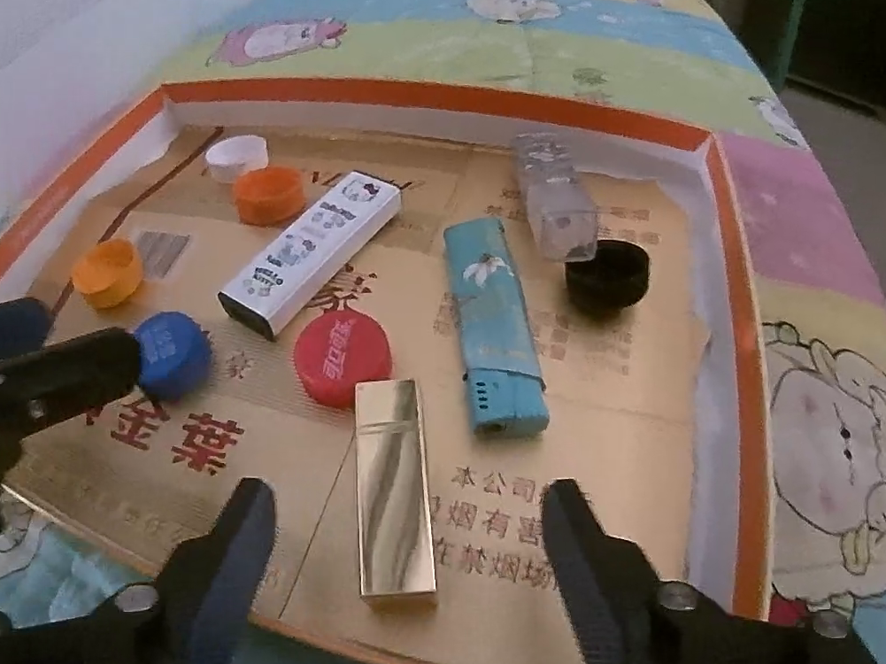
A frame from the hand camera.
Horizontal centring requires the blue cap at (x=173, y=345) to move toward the right.
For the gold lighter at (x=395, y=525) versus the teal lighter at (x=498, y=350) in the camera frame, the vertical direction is down.
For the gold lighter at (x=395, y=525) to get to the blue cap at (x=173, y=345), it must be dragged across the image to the left.
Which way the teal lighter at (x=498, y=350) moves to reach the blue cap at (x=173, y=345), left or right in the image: left.
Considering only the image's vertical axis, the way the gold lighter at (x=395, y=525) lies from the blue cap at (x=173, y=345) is down.
